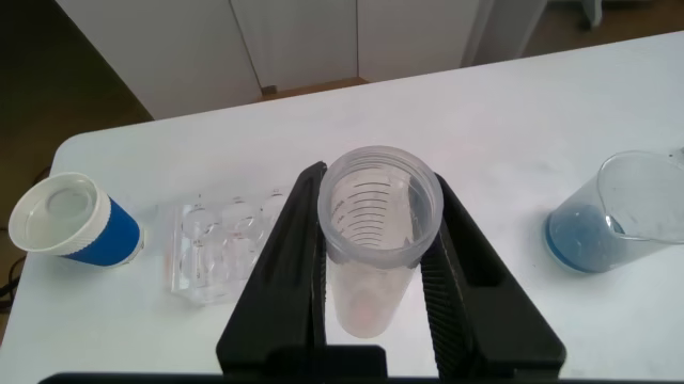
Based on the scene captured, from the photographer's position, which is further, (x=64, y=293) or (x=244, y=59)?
(x=244, y=59)

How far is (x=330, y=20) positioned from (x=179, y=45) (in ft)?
1.598

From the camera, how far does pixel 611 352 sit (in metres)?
0.303

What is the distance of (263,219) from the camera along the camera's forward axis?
1.029 ft

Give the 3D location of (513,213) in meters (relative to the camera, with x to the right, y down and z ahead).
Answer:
(0.190, 0.025, 0.366)

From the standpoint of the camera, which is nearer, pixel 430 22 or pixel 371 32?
pixel 430 22

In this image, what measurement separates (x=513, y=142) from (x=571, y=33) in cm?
145.1

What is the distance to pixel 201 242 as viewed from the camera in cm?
30.8

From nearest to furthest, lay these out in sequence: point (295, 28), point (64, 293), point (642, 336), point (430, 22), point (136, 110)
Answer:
point (642, 336), point (64, 293), point (430, 22), point (295, 28), point (136, 110)

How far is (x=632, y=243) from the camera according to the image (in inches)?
10.31

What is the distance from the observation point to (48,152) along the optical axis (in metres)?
1.419

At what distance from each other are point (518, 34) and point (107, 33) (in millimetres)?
1258

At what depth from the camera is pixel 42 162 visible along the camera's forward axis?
4.582 ft

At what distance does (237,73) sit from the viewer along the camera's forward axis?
4.033 feet

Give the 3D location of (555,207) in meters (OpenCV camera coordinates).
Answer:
(0.236, 0.018, 0.367)

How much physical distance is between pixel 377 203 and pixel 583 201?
0.259 meters

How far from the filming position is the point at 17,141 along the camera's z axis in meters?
1.454
